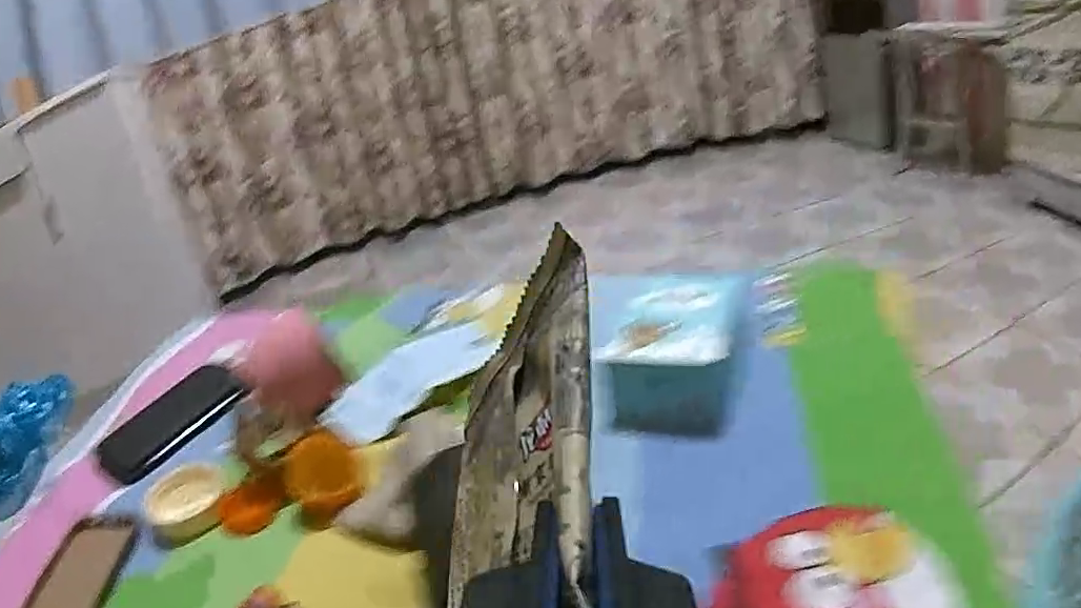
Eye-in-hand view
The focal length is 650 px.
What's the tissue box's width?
73 mm
